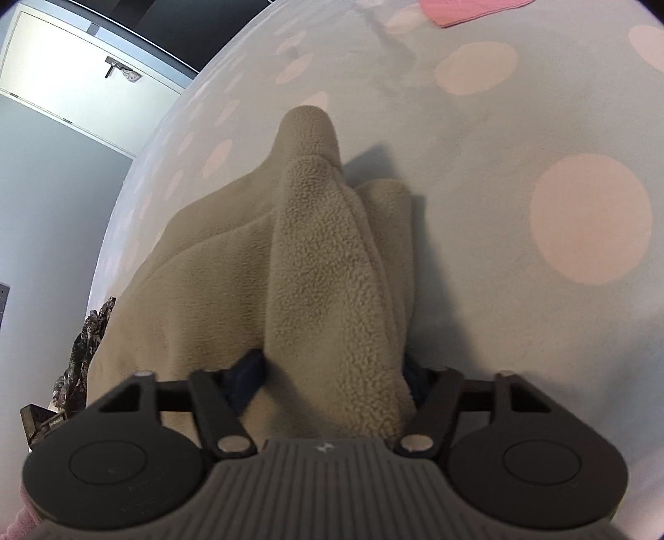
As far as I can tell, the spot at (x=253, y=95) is 36.9 cm from the camera.
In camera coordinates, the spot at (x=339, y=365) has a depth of 9.0 cm.
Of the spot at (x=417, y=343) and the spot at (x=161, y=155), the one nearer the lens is the spot at (x=417, y=343).
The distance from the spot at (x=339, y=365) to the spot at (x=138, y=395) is 6.2 cm.
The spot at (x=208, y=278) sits 14.6 cm from the camera.
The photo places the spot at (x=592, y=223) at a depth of 9.1 cm.
